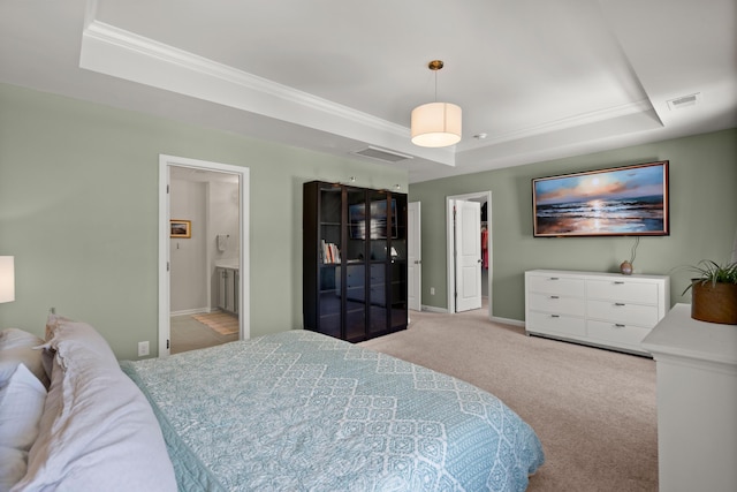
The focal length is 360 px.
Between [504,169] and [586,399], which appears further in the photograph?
[504,169]

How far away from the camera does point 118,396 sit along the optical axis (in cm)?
101

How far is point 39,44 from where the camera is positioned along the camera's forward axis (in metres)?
2.12

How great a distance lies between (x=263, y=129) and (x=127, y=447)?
3.22 m

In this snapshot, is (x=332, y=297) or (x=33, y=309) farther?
(x=332, y=297)

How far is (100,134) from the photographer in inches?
115

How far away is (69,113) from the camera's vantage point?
2.78 metres

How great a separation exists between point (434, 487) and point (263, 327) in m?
3.05

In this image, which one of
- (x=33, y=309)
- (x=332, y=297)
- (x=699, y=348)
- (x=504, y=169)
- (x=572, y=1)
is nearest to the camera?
(x=699, y=348)

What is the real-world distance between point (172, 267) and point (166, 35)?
4.46 m

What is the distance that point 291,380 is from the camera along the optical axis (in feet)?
5.76

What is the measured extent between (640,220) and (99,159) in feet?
17.9

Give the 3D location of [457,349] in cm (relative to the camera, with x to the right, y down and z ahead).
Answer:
(102, 119, 410)

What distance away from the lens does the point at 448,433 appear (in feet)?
4.24

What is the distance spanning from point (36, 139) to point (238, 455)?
9.58 feet

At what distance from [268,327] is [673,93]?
4259 millimetres

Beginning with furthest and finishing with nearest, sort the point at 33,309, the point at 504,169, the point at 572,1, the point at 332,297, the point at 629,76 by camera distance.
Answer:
1. the point at 504,169
2. the point at 332,297
3. the point at 629,76
4. the point at 33,309
5. the point at 572,1

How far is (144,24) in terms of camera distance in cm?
237

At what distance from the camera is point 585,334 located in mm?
4188

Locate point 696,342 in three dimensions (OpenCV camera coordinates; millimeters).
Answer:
(1081, 319, 1181)

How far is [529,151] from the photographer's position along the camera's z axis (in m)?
4.59

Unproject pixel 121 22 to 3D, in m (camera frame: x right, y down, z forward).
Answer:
(-1.61, -1.46, 2.34)
